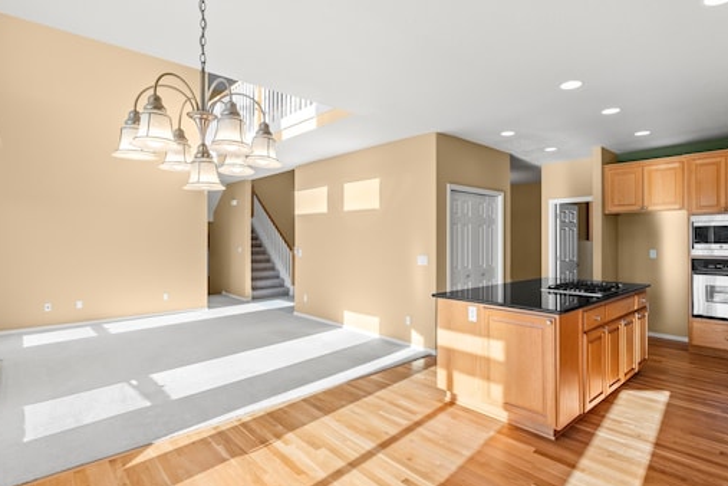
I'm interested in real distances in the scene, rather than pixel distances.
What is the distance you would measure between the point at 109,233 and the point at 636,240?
8.53 meters

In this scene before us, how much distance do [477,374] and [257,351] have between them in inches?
116

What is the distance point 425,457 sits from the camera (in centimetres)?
251

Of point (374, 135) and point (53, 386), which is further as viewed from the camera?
point (374, 135)

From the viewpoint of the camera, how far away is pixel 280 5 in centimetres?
234

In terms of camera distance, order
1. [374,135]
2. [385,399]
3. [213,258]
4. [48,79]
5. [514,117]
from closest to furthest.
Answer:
1. [385,399]
2. [514,117]
3. [374,135]
4. [48,79]
5. [213,258]

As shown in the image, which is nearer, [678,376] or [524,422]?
[524,422]

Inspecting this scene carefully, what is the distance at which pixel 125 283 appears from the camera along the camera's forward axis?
7347 mm

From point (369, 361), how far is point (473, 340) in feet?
5.57

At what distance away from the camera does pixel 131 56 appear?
7323 mm

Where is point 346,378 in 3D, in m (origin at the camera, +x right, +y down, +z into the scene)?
(-0.16, 1.37, 3.99)

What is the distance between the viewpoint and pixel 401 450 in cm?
260

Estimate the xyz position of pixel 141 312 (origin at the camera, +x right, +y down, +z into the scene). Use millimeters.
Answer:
(-3988, 1272, 7492)

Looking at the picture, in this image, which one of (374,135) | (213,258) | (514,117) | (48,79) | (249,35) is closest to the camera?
(249,35)

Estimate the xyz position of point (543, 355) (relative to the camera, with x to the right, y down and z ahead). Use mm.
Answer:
(1278, 801, 2706)

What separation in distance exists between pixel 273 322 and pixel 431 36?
17.4 ft

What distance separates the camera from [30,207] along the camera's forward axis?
21.5 feet

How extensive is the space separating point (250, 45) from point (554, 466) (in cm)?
343

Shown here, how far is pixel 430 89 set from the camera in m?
3.59

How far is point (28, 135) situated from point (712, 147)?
989 centimetres

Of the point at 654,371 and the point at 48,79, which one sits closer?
the point at 654,371

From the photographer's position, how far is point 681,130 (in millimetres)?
4551

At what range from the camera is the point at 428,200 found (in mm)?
4984
